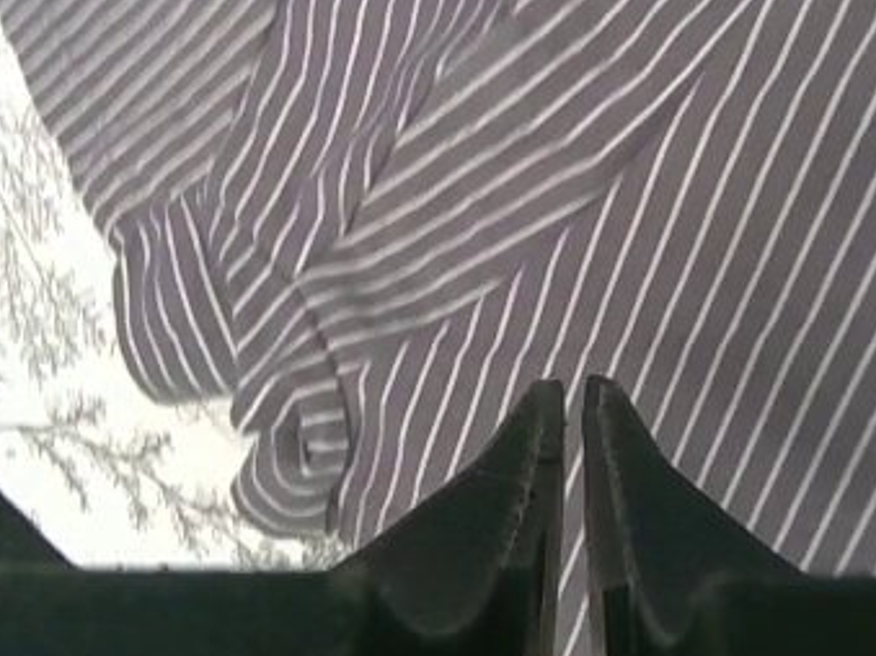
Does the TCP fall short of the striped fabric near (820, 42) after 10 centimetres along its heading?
No.

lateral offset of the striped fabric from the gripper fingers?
Right: 4.4 centimetres.

